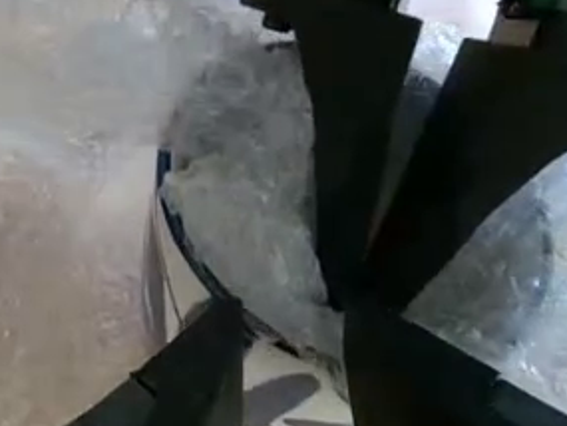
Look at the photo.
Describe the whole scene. Dark, flat gripper fingers reach in from the top and bottom of a close-up, slightly blurry view. Around and behind them is crinkled, translucent plastic that looks like bubble wrap, with a dark curved edge along part of it. A pale surface with grey shadows shows near the bottom.
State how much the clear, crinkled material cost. The photo can't show what the material cost, so I can't tell.
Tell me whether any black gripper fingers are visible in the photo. Yes, several are visible.
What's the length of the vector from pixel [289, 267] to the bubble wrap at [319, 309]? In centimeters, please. 1.0
